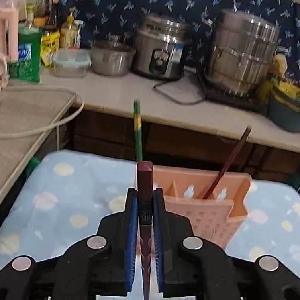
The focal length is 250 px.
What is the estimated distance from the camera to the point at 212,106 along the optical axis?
2.947ft

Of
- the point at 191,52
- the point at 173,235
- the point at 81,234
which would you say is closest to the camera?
the point at 173,235

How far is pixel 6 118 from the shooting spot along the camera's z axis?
51.9 centimetres

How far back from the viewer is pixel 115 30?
115.9 cm

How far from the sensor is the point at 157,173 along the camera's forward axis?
363 millimetres

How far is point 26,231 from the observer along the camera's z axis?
0.370 metres

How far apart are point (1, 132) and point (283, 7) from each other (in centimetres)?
135.2

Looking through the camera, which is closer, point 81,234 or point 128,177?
point 81,234

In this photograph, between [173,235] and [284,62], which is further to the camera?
[284,62]

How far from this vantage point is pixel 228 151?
921 millimetres

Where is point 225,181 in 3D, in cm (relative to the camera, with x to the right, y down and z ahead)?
(12.2, 5.3, 38.5)

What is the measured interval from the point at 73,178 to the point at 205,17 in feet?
3.305

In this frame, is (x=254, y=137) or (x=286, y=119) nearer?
(x=254, y=137)

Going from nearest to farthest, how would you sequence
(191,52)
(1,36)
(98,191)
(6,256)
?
(6,256), (98,191), (1,36), (191,52)

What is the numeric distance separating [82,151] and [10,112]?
1.388 ft

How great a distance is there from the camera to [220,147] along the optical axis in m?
0.900

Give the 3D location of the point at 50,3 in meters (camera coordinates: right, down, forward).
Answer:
(-0.487, -0.704, 0.967)

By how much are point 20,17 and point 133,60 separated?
0.556 m

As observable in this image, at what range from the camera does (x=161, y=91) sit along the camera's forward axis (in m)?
0.909

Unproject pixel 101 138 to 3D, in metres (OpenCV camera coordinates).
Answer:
(-0.182, -0.044, 0.916)

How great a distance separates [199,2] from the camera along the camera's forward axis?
101.9 cm

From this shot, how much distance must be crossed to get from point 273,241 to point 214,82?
679 mm

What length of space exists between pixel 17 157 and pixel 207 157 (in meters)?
0.699
